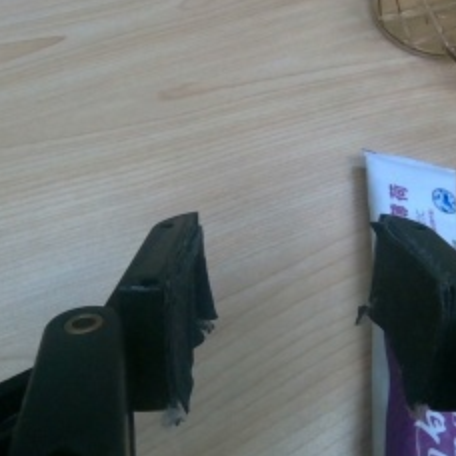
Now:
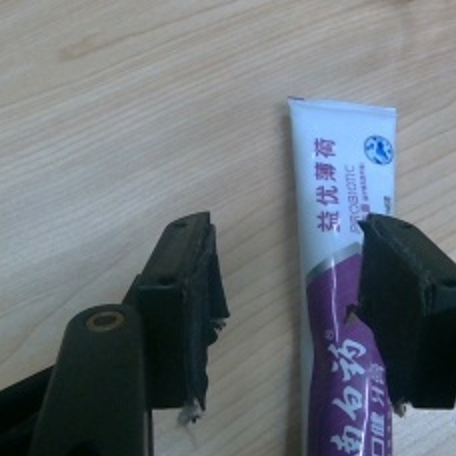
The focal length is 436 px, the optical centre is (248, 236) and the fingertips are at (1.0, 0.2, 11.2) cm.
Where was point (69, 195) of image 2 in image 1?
[155, 211]
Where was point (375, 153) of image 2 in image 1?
[441, 202]
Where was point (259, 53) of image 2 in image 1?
[334, 113]
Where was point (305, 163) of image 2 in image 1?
[380, 203]
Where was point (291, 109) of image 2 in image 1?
[366, 159]
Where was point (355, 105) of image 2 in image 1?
[421, 163]
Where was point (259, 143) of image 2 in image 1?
[333, 186]
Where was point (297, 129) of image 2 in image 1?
[372, 175]
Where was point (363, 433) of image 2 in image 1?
out of view
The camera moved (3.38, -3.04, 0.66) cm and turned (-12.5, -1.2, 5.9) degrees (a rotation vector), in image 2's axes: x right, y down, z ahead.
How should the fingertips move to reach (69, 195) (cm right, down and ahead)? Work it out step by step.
In image 1: (155, 211)
Lens distortion: small
With the camera's turn undone = (155, 211) rotated by (12.5, 1.2, -5.9) degrees = (154, 123)
Shift in x = 154 - 69 = 85 px
Pixels from centre = 154 - 248 = -94 px
Depth = (focal length · move right - pixels from centre · move ahead) / shift = (436 · 3.38 - (-94) · 0.66) / 85 = (1473.68 - (-62.04)) / 85 = 1535.72 / 85 = 18.1 cm
Right of the camera = (x - centre x) · depth / focal length = (69 - 248) · 18.1 / 436 = -7.4 cm
Down from the camera = (y - centre y) · depth / focal length = (195 - 236) · 18.1 / 436 = -1.7 cm
Offset = (right, down, depth) - fingertips = (-7.4, -1.7, 18.1) - (1.0, 0.2, 11.2) = (-8.4, -1.9, 6.9) cm
Between the fingers? no
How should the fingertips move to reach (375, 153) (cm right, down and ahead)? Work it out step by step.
In image 1: (441, 202)
Lens distortion: small
With the camera's turn undone = (441, 202) rotated by (12.5, 1.2, -5.9) degrees = (452, 81)
Shift in x = 452 - 375 = 77 px
Pixels from centre = 452 - 248 = 204 px
Depth = (focal length · move right - pixels from centre · move ahead) / shift = (436 · 3.38 - 204 · 0.66) / 77 = (1473.68 - 134.64) / 77 = 1339.04 / 77 = 17.4 cm
Right of the camera = (x - centre x) · depth / focal length = (375 - 248) · 17.4 / 436 = 5.1 cm
Down from the camera = (y - centre y) · depth / focal length = (153 - 236) · 17.4 / 436 = -3.3 cm
Offset = (right, down, depth) - fingertips = (5.1, -3.3, 17.4) - (1.0, 0.2, 11.2) = (4.1, -3.5, 6.2) cm
Between the fingers? no
